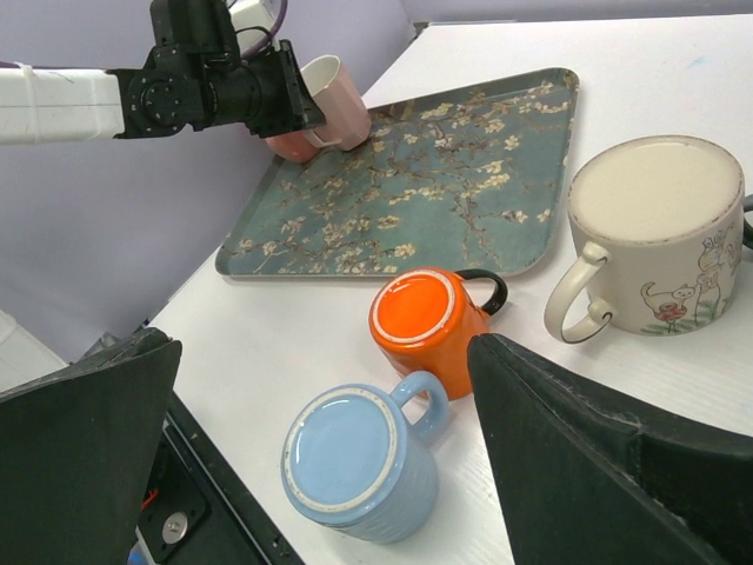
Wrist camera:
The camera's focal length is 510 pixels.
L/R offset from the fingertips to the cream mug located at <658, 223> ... 0.21 m right.
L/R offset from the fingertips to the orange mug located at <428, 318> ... 0.08 m right.
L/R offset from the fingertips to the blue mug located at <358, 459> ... 0.02 m right.
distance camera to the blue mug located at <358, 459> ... 0.35 m.
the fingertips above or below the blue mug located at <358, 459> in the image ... Above.
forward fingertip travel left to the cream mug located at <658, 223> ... 0.15 m.
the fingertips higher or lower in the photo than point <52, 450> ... Higher.
